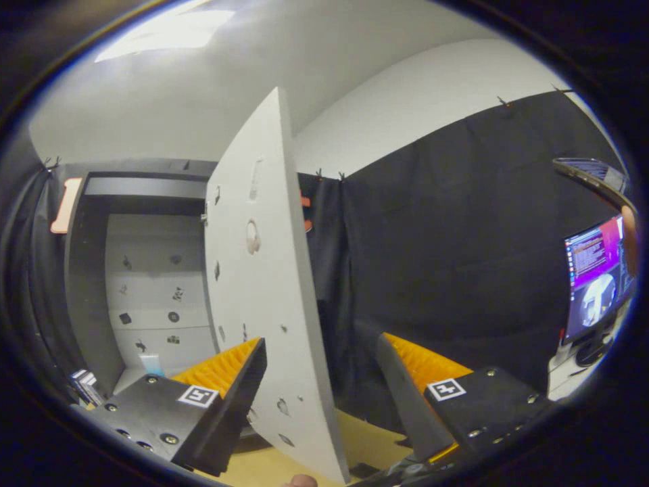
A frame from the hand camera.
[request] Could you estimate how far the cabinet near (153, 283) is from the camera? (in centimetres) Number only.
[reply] 55.9
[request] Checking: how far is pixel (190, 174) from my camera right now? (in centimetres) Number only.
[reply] 47.5
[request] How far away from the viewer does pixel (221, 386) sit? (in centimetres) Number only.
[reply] 7.5
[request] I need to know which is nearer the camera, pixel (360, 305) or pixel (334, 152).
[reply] pixel (360, 305)
